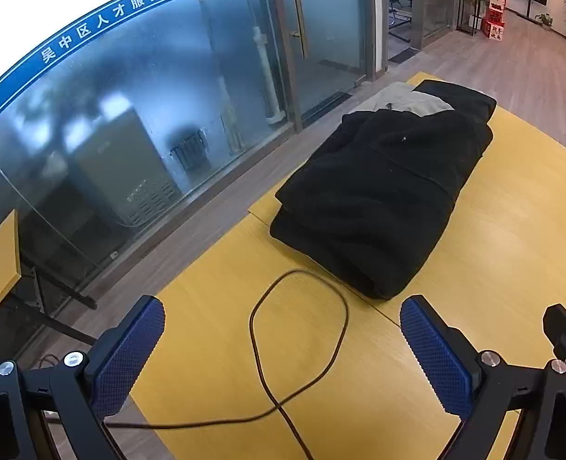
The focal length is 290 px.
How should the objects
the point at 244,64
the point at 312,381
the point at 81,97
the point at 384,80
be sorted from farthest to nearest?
the point at 384,80, the point at 244,64, the point at 81,97, the point at 312,381

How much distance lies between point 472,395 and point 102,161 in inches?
61.56

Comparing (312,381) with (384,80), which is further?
(384,80)

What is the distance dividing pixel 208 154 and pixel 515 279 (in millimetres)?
1655

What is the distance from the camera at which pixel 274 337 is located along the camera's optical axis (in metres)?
0.481

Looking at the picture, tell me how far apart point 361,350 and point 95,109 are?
1389 millimetres

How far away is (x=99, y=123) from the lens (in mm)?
1098

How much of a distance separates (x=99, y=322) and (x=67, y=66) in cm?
141.7

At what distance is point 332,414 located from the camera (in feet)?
1.272

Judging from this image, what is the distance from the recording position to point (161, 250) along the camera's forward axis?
1.660 m

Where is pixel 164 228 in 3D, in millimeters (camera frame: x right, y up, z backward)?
(-729, 4, -1666)

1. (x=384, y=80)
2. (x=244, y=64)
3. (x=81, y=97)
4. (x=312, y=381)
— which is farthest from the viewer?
(x=384, y=80)

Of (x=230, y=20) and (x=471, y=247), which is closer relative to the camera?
(x=471, y=247)

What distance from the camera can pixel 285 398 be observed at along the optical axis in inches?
16.44

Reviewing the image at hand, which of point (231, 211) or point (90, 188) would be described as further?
point (231, 211)

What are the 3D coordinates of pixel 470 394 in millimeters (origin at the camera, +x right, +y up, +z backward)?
(57, -51, -63)

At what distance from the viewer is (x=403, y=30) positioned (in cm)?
276.7

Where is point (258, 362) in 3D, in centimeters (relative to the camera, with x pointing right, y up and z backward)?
(-4.2, -22.9, -46.1)

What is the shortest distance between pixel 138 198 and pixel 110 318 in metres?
0.742

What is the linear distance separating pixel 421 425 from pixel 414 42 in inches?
139.13

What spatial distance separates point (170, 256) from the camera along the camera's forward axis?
1.625 meters

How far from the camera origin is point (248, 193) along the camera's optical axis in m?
1.793

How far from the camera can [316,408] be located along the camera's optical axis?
398 mm
